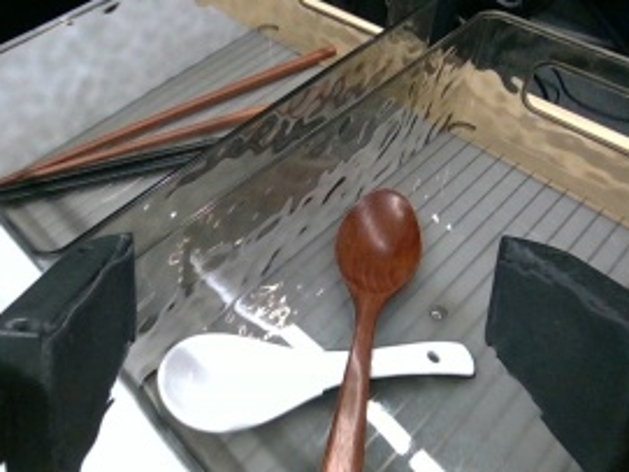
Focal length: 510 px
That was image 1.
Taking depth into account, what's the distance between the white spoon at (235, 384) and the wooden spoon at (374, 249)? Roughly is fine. Approximately 0.09 m.
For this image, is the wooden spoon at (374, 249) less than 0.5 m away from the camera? Yep.
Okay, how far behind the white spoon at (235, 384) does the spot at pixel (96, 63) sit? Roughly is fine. Approximately 0.10 m.
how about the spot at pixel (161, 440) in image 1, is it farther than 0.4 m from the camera Nope.
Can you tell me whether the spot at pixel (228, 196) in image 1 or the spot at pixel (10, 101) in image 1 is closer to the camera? The spot at pixel (228, 196) in image 1.
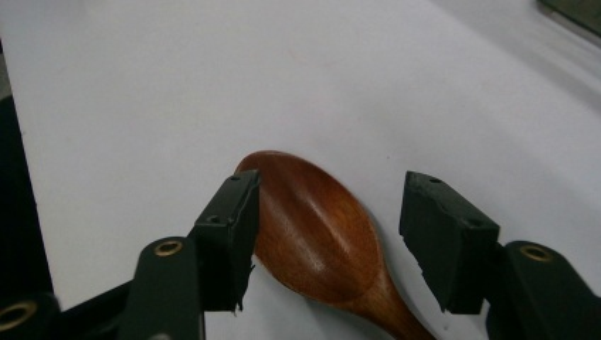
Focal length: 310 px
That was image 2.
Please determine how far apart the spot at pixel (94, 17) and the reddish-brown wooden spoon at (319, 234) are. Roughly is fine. Approximately 0.22 m.
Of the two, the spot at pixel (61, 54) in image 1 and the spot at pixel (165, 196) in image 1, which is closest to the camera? The spot at pixel (165, 196) in image 1.
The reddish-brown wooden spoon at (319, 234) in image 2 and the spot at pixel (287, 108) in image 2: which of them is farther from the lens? The spot at pixel (287, 108) in image 2.
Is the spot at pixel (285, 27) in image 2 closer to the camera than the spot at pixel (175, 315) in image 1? Yep.
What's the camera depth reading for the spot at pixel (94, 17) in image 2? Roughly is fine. Approximately 0.21 m.
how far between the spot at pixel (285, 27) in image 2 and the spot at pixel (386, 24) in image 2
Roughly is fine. Approximately 0.06 m.
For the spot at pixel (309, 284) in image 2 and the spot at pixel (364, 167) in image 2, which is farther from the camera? The spot at pixel (364, 167) in image 2.
